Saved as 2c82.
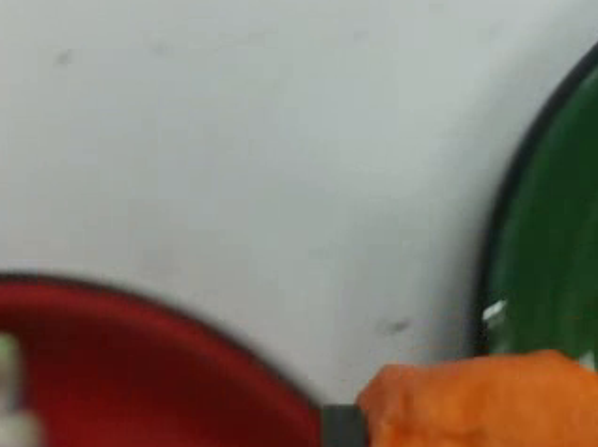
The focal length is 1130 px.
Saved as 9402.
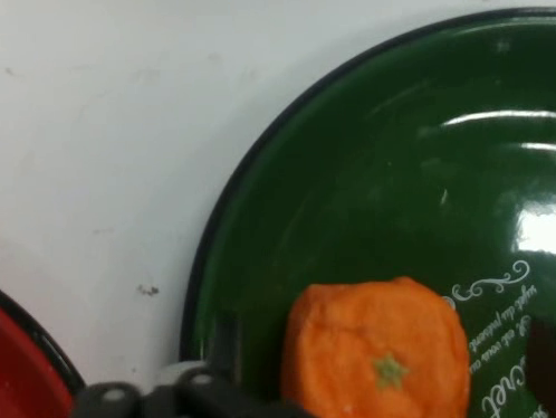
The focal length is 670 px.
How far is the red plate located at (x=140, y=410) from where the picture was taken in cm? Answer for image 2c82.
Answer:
That's 30.0 centimetres.
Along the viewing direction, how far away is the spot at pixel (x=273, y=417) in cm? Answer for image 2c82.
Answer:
27.4 centimetres, roughly.
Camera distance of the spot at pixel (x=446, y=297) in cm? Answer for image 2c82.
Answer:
30.5 centimetres or so.
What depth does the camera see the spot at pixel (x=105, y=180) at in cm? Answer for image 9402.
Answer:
Somewhere near 25.6 centimetres.
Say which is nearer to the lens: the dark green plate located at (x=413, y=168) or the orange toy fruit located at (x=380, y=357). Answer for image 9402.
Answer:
The orange toy fruit, by the look of it.
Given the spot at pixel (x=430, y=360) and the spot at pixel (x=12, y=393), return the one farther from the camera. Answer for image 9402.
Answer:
My answer is the spot at pixel (x=12, y=393).
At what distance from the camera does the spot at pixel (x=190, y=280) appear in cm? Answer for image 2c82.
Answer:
It's about 31.7 centimetres away.
